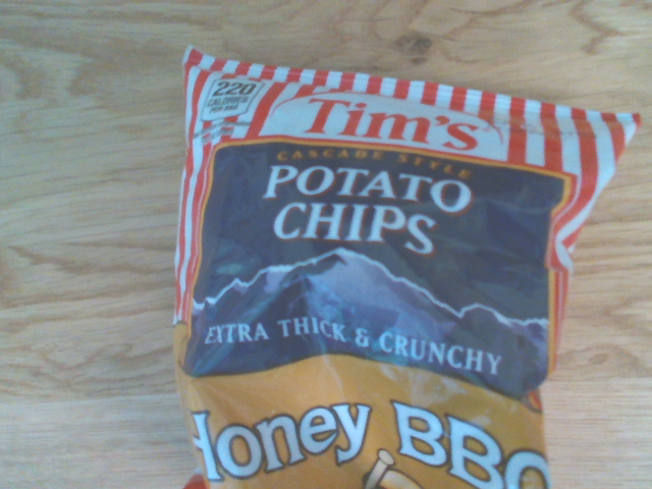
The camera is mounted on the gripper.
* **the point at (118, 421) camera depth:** 201 mm
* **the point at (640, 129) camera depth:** 198 mm
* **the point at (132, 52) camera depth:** 216 mm
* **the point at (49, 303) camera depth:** 208 mm
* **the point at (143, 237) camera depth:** 207 mm
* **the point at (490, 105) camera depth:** 191 mm
